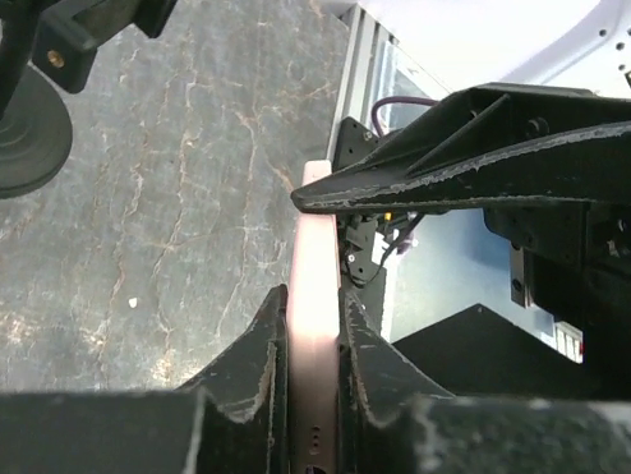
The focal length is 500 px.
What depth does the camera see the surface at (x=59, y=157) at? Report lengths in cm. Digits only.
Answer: 36.9
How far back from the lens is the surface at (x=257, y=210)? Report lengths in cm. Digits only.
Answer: 49.2
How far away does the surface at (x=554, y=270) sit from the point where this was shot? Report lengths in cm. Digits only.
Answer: 20.0
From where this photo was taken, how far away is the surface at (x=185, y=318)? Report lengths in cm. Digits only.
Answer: 41.2
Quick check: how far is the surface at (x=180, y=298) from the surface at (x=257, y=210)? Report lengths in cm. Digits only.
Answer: 12.2
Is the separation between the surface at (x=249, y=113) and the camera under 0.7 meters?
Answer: Yes.
